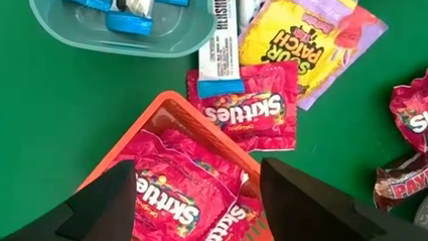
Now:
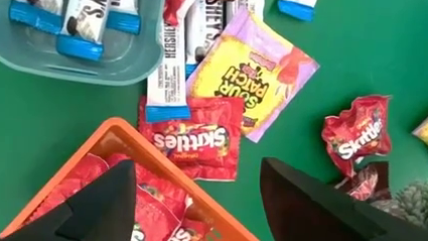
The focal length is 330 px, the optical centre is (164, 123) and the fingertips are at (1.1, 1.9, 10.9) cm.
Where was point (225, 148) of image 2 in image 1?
[281, 116]
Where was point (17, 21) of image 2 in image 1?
[68, 0]
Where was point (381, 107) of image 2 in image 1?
out of view
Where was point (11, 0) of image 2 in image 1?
out of view
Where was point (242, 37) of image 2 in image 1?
out of view
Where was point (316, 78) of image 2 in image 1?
[383, 41]
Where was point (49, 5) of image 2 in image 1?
out of view
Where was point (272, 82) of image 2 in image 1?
[328, 46]
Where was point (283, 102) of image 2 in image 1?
[340, 68]
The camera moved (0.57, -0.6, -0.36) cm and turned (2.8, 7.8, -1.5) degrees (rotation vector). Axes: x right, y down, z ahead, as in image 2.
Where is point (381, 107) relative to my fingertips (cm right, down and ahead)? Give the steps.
Same point in image 1: out of view, so can't triangulate
Depth by eye ≈ 29.6 cm
Right of the camera ≈ 19.7 cm
Down from the camera ≈ -1.5 cm
Offset = (right, down, depth) − fingertips = (19.7, -1.5, 29.6) − (1.1, 1.9, 10.9) = (18.6, -3.4, 18.7) cm
Between the fingers? no
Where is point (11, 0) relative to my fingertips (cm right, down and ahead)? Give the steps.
Same point in image 1: out of view, so can't triangulate
Depth by eye ≈ 21.0 cm
Right of the camera = (x − centre x) × depth ÷ focal length = (11 − 164) × 21.0 ÷ 330 = -9.7 cm
Down from the camera = (y − centre y) × depth ÷ focal length = (0 − 123) × 21.0 ÷ 330 = -7.8 cm
Offset = (right, down, depth) − fingertips = (-9.7, -7.8, 21.0) − (1.1, 1.9, 10.9) = (-10.8, -9.7, 10.1) cm
Between the fingers? no
